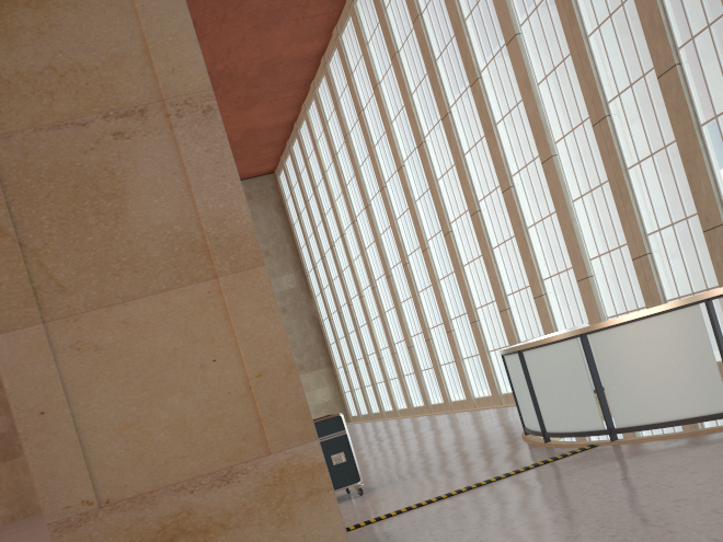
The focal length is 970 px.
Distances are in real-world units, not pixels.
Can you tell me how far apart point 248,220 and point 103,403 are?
8.46 feet

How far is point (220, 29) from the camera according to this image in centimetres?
4096

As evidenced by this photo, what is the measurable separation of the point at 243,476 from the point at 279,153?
53115 millimetres

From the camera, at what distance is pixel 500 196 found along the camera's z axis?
3165 centimetres

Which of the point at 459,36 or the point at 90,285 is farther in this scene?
the point at 459,36

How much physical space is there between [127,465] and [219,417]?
111 centimetres

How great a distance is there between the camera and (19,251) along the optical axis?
10636mm

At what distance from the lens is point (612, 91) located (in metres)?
23.6

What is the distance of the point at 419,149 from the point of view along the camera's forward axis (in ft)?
124

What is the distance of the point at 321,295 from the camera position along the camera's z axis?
206ft

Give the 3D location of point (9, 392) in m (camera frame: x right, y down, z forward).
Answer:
(-3.70, 1.29, 10.35)

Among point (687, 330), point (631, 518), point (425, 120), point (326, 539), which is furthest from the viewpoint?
point (425, 120)

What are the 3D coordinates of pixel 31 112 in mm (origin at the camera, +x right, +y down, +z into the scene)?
(-3554, -1689, 10947)

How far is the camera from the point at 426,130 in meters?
36.8

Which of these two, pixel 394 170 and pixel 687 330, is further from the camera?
pixel 394 170

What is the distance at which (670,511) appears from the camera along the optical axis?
8418 millimetres

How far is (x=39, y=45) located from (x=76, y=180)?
1.52 m

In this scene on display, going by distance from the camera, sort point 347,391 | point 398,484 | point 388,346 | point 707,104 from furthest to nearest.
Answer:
point 347,391 > point 388,346 > point 707,104 > point 398,484

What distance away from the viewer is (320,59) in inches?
1886

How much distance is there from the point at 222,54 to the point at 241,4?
4.71 metres

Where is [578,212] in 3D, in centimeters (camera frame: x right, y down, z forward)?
(598, -159, 2670)

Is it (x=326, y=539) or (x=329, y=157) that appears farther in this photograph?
(x=329, y=157)

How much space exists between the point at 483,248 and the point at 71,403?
24.5 meters
